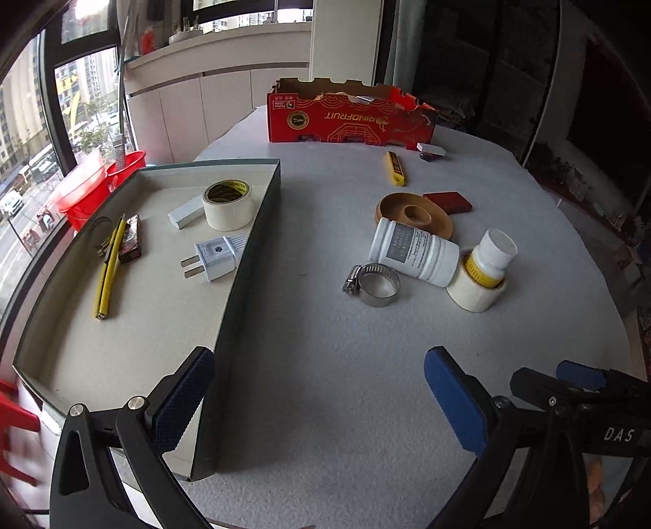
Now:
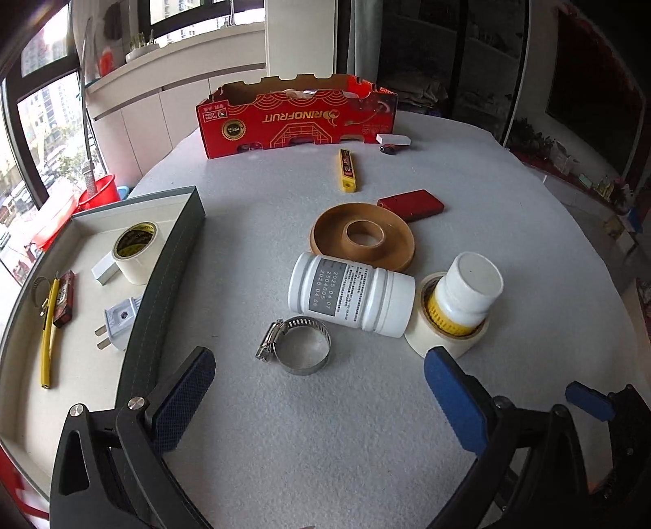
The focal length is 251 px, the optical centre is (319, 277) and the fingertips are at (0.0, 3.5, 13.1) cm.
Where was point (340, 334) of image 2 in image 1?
[403, 280]
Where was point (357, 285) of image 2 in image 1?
[422, 242]
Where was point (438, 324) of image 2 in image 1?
[473, 277]
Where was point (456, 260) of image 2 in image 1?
[487, 232]
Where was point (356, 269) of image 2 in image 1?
[421, 232]
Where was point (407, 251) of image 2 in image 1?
[446, 233]
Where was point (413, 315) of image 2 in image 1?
[456, 270]
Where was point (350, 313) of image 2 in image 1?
[416, 263]
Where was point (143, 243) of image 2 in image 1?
[231, 196]
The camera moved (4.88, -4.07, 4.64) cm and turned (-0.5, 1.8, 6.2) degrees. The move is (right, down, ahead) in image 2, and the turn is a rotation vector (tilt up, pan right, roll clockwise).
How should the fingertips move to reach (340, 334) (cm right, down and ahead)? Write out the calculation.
Same point in image 1: (403, 280)
Lens distortion: small
Without the rotation = (403, 280) rotated by (0.5, -1.8, -6.2) degrees = (394, 269)
Parallax in y = 269 - 334 = -65 px
Pixels from centre = 269 - 277 = -8 px
Depth = (focal length * move down - pixels from centre * move ahead) / parallax = (251 * (-4.07) - (-8) * 4.64) / (-65) = (-1021.57 - (-37.12)) / (-65) = -984.45 / (-65) = 15.1 cm
Right of the camera = (x - centre x) * depth / focal length = (340 - 319) * 15.1 / 251 = 1.3 cm
Down from the camera = (y - centre y) * depth / focal length = (334 - 277) * 15.1 / 251 = 3.4 cm
Offset = (right, down, depth) - fingertips = (1.3, 3.4, 15.1) - (0.0, 3.5, 13.1) = (1.3, -0.1, 2.0) cm
If I closed now, would that point be between the fingertips? no
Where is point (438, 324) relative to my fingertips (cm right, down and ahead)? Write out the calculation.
Same point in image 1: (473, 277)
Lens distortion: too large to triangulate
Depth by eye: about 12.6 cm
Right of the camera: about 6.6 cm
Down from the camera: about 2.6 cm
Offset = (right, down, depth) - fingertips = (6.6, 2.6, 12.6) - (0.0, 3.5, 13.1) = (6.6, -0.9, -0.5) cm
If I closed now, would that point be between the fingertips? no
